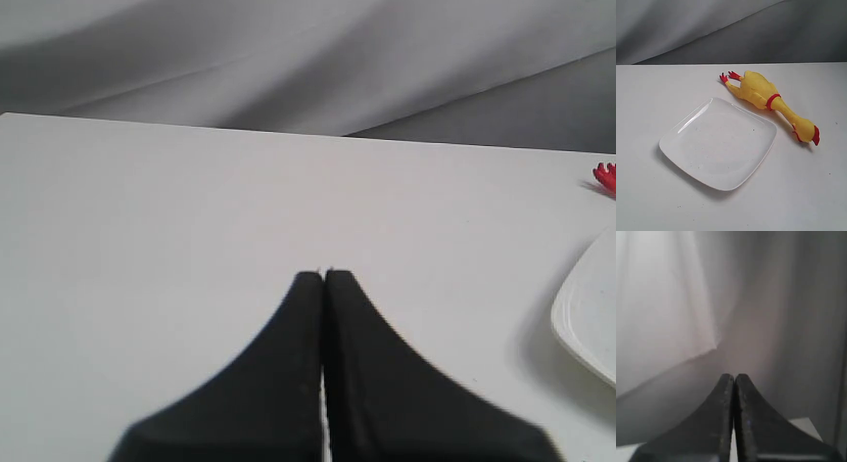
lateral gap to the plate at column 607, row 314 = 22 cm right
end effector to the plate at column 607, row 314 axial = 23 cm
